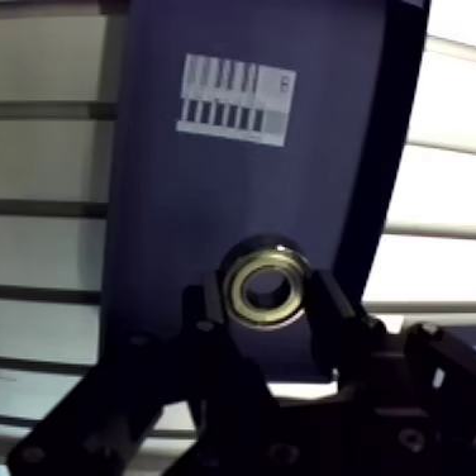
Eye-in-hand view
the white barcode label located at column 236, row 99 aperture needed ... 5.0 cm
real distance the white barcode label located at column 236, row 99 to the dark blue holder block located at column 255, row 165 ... 3.2 cm
